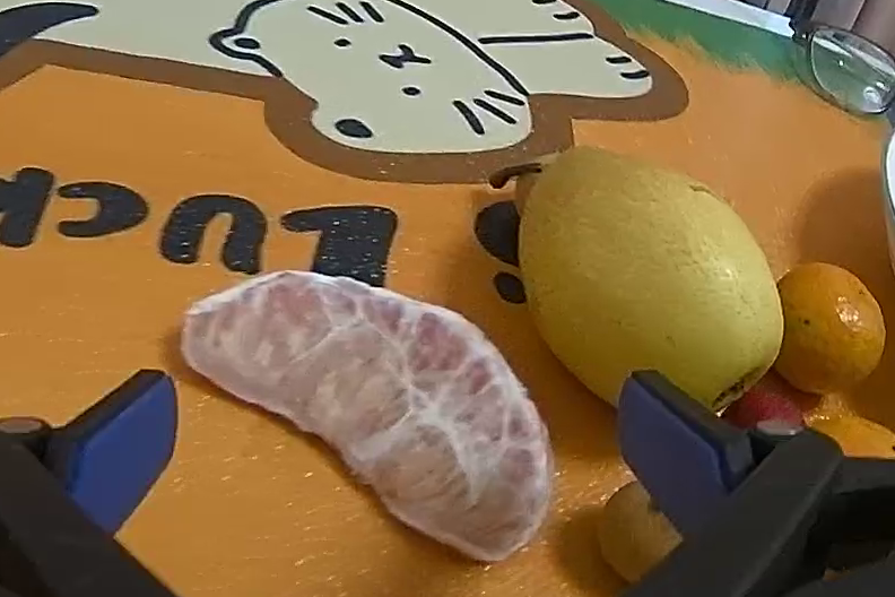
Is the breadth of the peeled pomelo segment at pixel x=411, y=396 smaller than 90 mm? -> yes
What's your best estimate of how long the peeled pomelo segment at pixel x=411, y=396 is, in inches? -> 3.5 in
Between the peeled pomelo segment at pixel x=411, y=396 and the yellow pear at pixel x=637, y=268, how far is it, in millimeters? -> 59 mm
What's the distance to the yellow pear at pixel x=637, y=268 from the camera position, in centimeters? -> 18.7 cm
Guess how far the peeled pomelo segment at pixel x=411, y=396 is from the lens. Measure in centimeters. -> 18.8 cm
